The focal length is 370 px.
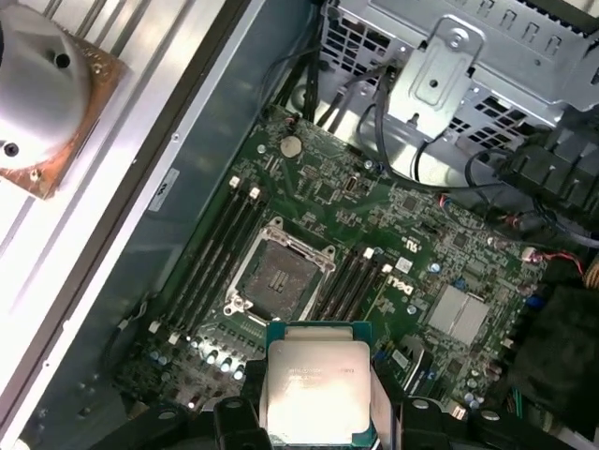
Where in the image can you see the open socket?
(279, 277)

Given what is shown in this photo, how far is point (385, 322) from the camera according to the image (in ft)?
1.127

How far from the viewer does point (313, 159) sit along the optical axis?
0.348m

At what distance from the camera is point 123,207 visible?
195 mm

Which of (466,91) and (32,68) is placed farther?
(32,68)

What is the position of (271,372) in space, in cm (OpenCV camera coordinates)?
(-1.1, 5.9, 15.3)

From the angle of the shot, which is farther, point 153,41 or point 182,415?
point 153,41

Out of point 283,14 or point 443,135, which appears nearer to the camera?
point 283,14

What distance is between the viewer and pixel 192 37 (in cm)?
37.2

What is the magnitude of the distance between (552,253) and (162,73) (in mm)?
405

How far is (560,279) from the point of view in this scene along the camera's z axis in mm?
325

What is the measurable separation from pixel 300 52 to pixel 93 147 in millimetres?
225

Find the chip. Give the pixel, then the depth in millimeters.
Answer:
(315, 392), 152 millimeters

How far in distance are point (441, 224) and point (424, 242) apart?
0.075 feet

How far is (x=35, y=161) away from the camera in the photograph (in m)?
0.348

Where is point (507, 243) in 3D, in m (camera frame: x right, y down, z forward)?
(0.198, 0.014, 0.347)

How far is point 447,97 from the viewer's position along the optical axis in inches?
10.52

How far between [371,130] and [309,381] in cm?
27.0

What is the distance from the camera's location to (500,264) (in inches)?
13.63
